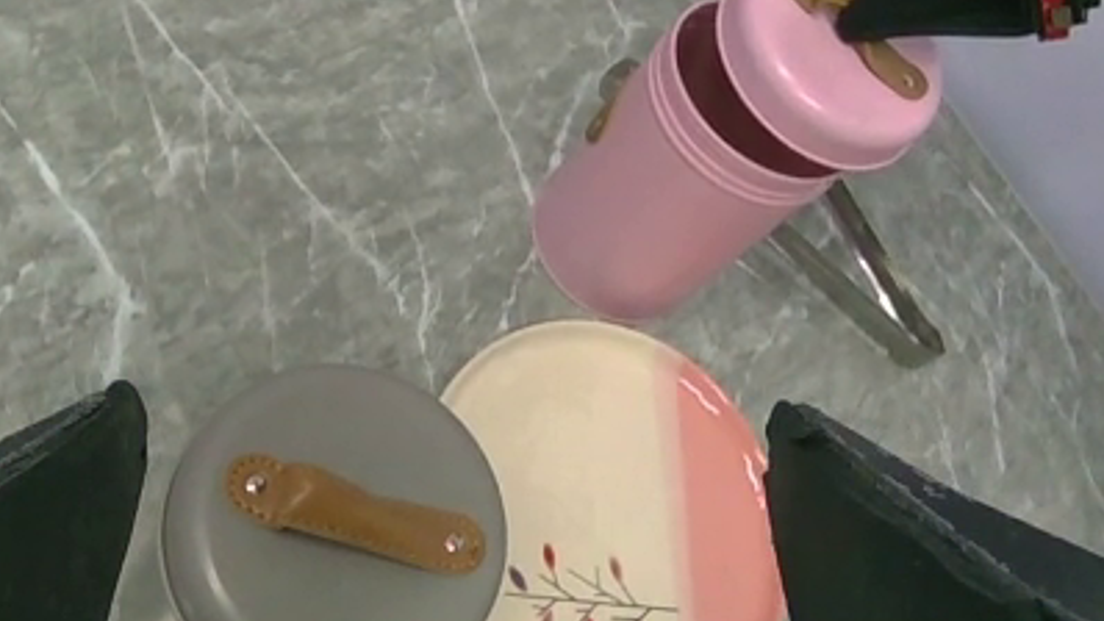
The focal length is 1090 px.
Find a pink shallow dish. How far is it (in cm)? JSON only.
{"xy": [639, 616], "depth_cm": 52.9}
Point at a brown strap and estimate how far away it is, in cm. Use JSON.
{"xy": [287, 494], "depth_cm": 31.4}
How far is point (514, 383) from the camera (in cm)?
55.7
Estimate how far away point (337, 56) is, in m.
0.616
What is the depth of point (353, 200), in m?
0.578
